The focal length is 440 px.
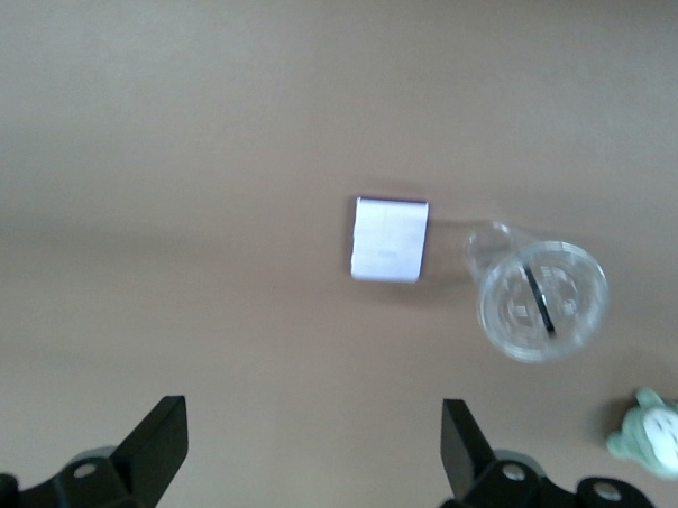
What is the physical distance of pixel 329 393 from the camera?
539mm

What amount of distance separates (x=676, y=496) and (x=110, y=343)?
2.512 ft

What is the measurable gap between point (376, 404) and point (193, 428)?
0.24 m

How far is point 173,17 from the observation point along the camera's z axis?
408 mm

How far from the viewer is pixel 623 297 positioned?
48.8 cm

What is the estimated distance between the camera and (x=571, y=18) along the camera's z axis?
0.40m

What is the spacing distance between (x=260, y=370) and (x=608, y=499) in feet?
1.55

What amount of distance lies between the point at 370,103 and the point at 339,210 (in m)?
0.11

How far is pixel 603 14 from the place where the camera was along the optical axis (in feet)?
1.30

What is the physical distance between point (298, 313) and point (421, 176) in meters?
0.21

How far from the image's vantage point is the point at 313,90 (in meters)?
0.43

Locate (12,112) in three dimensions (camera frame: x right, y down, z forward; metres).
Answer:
(-0.329, -0.143, 0.441)

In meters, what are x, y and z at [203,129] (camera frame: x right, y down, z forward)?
(-0.137, -0.126, 0.440)

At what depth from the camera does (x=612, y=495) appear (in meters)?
0.09

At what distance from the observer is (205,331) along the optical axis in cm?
51.5

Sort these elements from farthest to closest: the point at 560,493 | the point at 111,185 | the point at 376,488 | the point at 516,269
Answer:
the point at 376,488
the point at 111,185
the point at 516,269
the point at 560,493

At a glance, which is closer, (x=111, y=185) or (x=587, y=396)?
(x=111, y=185)

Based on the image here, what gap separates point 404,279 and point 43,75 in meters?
0.42

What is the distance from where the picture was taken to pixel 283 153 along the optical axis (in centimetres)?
44.6

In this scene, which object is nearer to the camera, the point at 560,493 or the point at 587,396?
the point at 560,493

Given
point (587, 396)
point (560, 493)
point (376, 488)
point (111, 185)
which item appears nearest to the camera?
point (560, 493)

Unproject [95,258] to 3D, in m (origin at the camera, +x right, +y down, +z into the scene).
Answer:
(-0.272, 0.005, 0.489)
